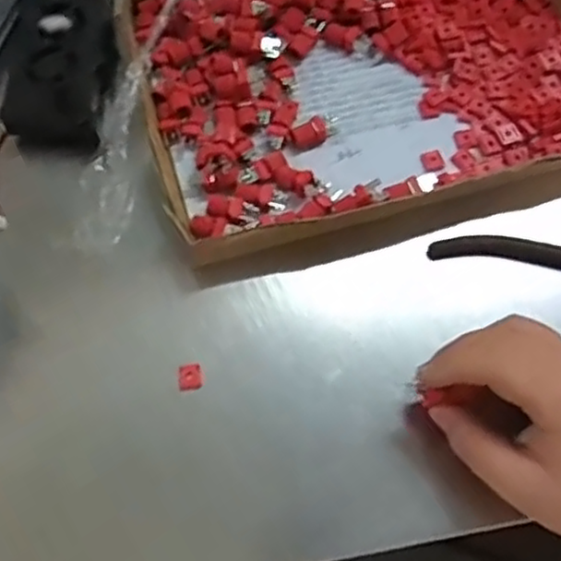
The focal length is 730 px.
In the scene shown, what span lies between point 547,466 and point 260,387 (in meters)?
0.304

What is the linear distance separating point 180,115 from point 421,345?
0.915 feet

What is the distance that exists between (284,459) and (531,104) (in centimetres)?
34.4

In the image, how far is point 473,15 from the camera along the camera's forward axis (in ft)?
1.689

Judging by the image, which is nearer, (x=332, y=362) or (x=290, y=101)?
(x=290, y=101)

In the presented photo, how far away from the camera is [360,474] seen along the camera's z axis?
611mm

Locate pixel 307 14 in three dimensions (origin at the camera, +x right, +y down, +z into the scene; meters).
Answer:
(0.020, -0.196, 0.521)

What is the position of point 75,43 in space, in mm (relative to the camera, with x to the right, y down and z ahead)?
(-155, -179, 534)

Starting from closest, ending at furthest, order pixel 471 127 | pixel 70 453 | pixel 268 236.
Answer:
pixel 268 236, pixel 471 127, pixel 70 453

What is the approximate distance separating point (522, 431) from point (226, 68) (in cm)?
29.6

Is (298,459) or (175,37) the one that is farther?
(298,459)

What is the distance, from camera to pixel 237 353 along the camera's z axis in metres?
0.629

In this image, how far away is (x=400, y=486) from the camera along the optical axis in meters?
0.601

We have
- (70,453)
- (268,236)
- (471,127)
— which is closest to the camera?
(268,236)

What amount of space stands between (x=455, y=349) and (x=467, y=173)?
5.82 inches

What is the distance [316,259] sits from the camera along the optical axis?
45.9 centimetres

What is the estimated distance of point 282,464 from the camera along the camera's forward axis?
62.3 cm

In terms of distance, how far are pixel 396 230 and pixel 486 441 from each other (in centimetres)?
13.6

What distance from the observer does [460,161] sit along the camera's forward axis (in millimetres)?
484

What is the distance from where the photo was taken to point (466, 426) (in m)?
0.380

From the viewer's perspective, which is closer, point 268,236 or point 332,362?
point 268,236

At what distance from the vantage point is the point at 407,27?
20.09 inches

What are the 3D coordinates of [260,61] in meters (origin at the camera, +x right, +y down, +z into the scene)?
(-0.014, -0.155, 0.503)
